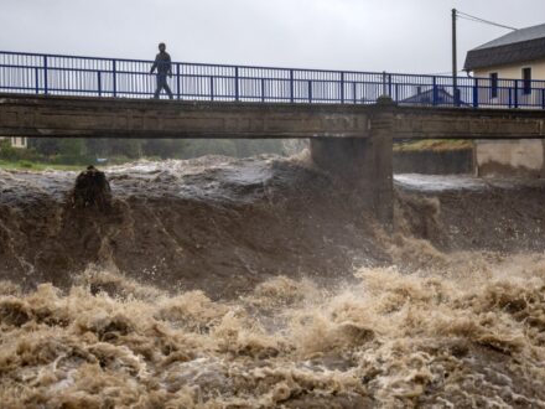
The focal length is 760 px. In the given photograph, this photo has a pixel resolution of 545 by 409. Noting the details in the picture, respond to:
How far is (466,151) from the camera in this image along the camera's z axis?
40.9 metres

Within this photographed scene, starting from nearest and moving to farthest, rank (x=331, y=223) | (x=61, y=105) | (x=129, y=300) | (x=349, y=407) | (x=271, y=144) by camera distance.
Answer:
(x=349, y=407)
(x=129, y=300)
(x=61, y=105)
(x=331, y=223)
(x=271, y=144)

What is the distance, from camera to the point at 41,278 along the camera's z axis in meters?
19.9

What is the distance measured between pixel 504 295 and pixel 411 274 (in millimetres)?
6447

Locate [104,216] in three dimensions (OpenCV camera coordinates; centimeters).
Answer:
(-509, 36, 2307)

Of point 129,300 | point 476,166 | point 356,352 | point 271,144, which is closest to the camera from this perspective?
point 356,352

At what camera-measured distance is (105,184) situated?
2416 cm

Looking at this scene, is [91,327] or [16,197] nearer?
[91,327]

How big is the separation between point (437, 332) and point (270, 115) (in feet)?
41.5

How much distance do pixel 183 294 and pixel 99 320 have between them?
5.68m

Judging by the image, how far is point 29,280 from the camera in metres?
19.6

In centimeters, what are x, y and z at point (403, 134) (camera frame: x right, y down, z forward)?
(469, -251, 2735)

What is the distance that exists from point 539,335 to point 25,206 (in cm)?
1513

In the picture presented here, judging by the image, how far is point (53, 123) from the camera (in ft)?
70.1

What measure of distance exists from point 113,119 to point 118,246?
3730 millimetres

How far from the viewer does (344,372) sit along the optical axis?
1241 cm

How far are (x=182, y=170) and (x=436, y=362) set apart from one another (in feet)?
58.4

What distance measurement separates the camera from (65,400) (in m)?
10.8

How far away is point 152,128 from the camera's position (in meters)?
22.9

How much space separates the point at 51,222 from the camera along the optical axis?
72.9ft

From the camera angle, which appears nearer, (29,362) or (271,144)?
(29,362)

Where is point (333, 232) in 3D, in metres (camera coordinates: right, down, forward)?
(2.04, 0.93, 25.37)

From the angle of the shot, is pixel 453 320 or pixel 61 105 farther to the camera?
pixel 61 105
